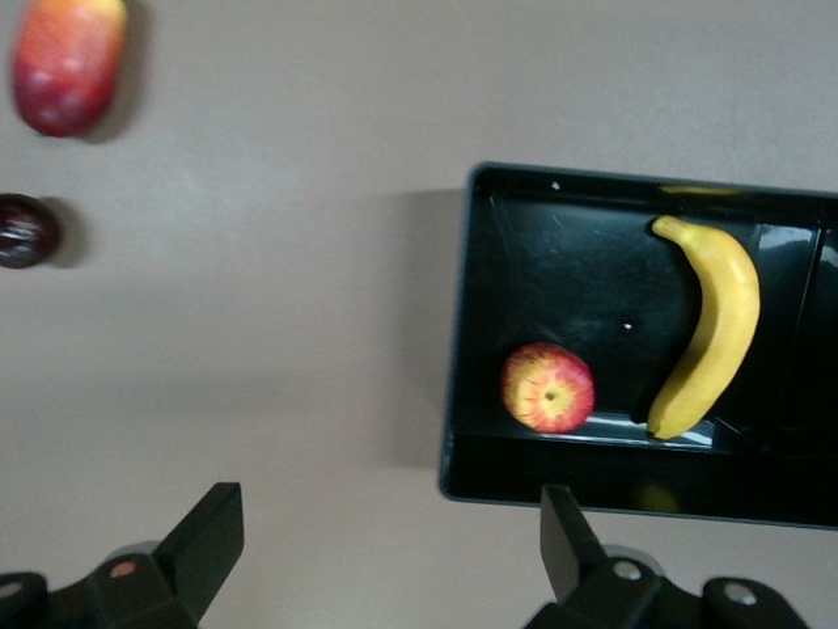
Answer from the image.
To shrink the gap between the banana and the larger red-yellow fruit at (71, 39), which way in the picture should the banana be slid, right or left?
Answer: left
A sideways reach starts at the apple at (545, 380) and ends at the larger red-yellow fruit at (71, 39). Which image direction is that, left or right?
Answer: left
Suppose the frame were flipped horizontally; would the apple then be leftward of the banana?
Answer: no
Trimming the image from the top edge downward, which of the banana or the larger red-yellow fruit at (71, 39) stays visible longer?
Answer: the banana
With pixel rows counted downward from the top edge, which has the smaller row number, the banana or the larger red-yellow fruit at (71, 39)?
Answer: the larger red-yellow fruit
